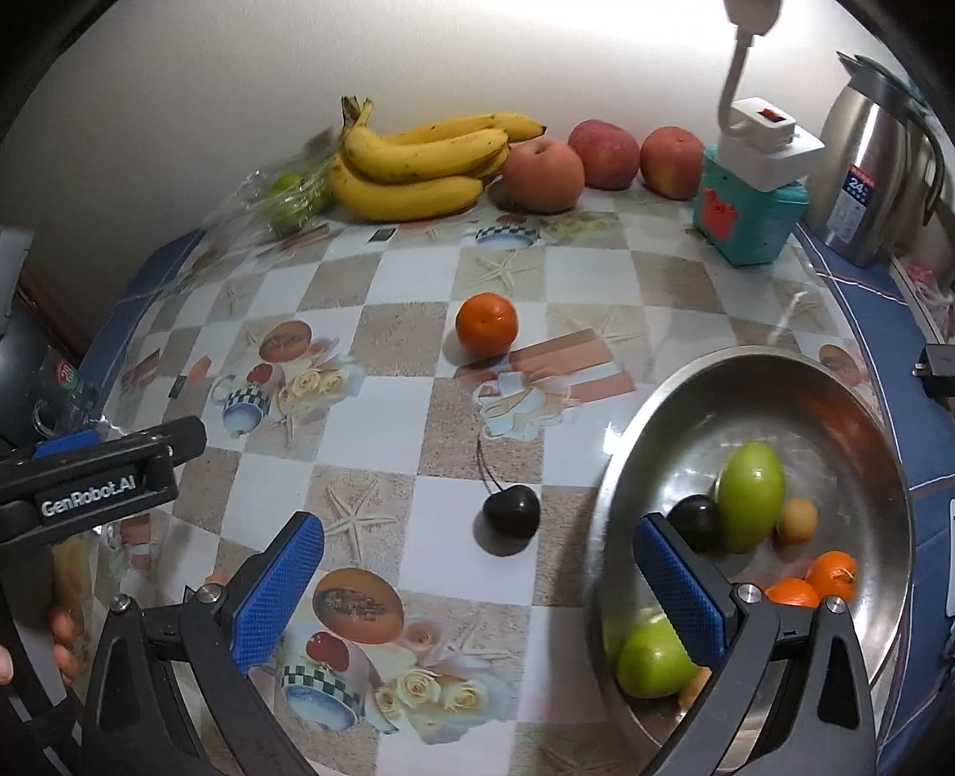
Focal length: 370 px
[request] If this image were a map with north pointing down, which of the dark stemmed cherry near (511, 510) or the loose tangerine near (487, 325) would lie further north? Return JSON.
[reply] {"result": "the dark stemmed cherry"}
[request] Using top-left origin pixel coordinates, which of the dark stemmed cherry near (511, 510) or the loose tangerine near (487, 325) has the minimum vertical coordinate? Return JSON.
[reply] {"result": "the loose tangerine"}
